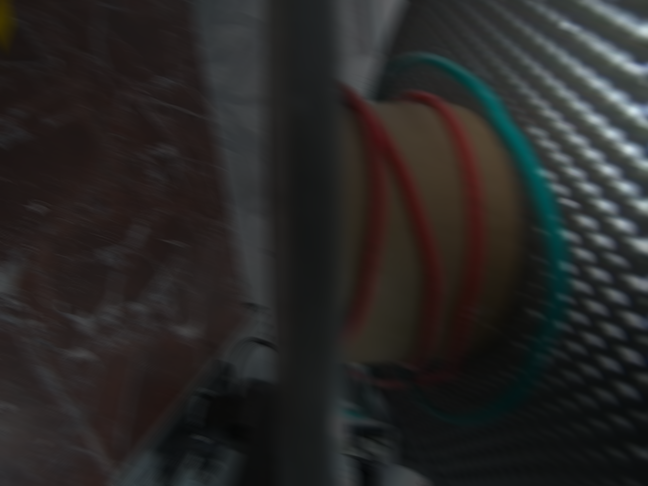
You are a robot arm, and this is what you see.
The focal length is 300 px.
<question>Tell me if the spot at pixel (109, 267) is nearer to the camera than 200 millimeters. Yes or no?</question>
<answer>No.</answer>
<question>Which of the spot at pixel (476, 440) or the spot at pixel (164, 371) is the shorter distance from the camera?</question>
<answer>spot at pixel (476, 440)</answer>
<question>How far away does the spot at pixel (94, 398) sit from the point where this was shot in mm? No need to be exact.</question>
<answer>328</answer>
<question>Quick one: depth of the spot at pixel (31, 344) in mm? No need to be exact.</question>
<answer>267</answer>
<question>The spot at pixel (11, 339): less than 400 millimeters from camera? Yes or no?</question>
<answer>Yes.</answer>
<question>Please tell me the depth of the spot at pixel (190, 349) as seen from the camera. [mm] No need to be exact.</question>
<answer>503</answer>
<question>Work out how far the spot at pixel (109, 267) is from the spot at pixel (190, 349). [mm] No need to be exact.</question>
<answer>205</answer>
